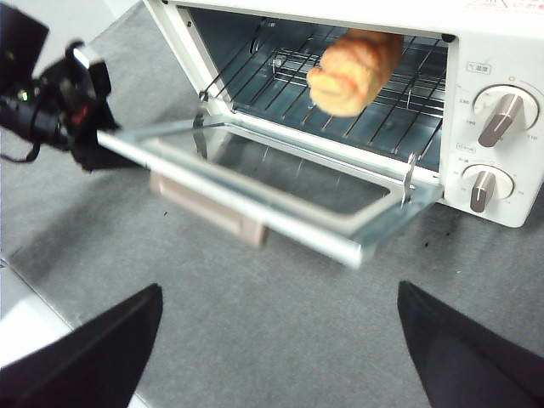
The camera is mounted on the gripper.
depth at the spot at (20, 177) (cm) ... 59.8
depth at the spot at (198, 150) (cm) ... 51.4
depth at the spot at (206, 21) (cm) ... 41.6
depth at the spot at (497, 184) (cm) ... 28.5
